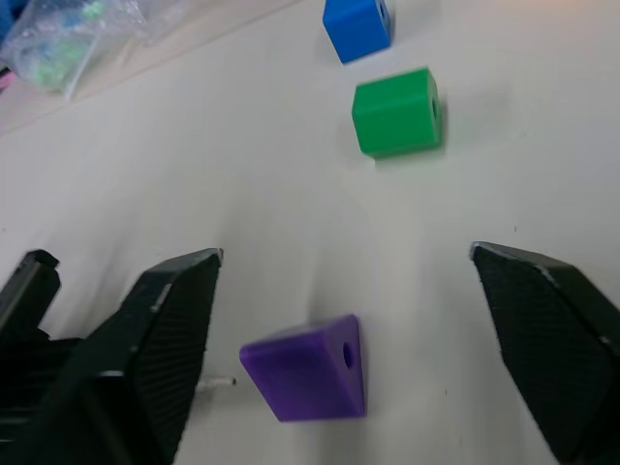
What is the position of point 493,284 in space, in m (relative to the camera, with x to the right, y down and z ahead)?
(0.045, 0.013, 0.092)

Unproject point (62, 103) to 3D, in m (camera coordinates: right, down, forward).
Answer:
(-0.297, -0.153, 0.452)

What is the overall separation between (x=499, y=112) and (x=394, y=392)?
0.119 m

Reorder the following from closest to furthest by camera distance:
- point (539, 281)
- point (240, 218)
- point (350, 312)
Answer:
point (539, 281) < point (350, 312) < point (240, 218)

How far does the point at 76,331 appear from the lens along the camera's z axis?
8.68 inches

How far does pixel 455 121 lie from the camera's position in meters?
0.166

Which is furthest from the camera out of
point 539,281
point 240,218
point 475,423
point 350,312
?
point 240,218

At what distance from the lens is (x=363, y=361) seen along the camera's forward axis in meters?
0.130

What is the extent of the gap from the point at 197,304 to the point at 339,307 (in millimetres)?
74

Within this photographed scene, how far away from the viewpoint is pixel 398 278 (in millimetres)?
139

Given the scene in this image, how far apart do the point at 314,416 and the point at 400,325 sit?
1.61 inches

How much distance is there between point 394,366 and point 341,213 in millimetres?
71

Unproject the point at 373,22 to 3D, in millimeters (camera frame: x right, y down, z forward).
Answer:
(35, -113, 205)

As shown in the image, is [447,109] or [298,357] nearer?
[298,357]

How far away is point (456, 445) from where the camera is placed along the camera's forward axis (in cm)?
10.3

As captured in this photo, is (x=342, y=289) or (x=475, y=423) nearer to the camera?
(x=475, y=423)

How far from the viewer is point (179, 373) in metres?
0.072

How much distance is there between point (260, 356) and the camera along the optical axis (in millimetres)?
114

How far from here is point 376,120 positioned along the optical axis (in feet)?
0.500

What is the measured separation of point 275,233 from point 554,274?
130 mm

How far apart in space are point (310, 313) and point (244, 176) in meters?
0.105

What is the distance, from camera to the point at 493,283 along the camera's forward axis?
9.2cm

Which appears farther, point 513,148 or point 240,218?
point 240,218
